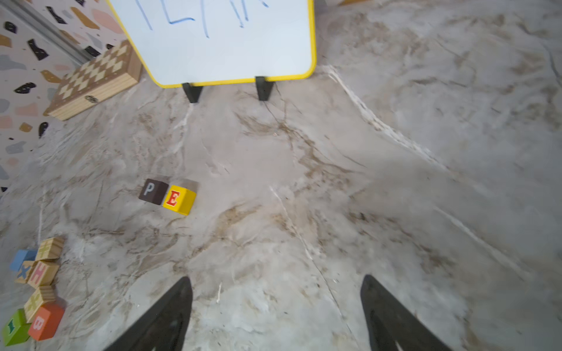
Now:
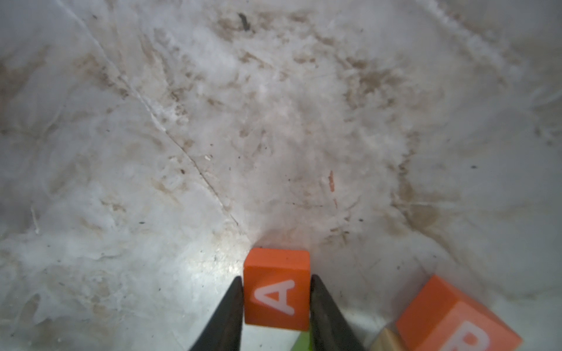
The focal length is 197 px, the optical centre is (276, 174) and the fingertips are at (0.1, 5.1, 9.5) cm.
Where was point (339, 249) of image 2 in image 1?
out of view
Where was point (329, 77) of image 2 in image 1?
[410, 252]
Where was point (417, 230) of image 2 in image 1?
out of view
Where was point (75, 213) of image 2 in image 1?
[245, 295]
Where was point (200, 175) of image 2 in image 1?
[329, 290]
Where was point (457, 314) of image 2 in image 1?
out of view
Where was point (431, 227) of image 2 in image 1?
out of view
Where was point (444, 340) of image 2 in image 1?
out of view
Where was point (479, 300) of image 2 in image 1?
out of view
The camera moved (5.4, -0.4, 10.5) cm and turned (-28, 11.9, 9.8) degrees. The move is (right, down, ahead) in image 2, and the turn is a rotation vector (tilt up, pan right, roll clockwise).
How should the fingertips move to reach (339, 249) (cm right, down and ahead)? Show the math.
Same point in image 1: out of view, so can't triangulate
Depth ~ 9.6 cm
Right of the camera ~ 3.0 cm
Down from the camera ~ 3.4 cm
Offset = (right, down, depth) - fingertips = (3.0, 3.4, 9.6) - (0.1, 5.1, 9.5) = (2.9, -1.7, 0.1) cm
Would closing now pinch that exact spot? maybe
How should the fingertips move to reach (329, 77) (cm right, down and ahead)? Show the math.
Same point in image 1: (410, 252)
Lens distortion: small, but non-square pixels can throw off triangulation
Depth ~ 8.7 cm
Right of the camera ~ 2.3 cm
Down from the camera ~ -4.0 cm
Offset = (right, down, depth) - fingertips = (2.3, -4.0, 8.7) - (0.1, 5.1, 9.5) = (2.2, -9.1, -0.8) cm
Would closing now pinch that exact spot? no
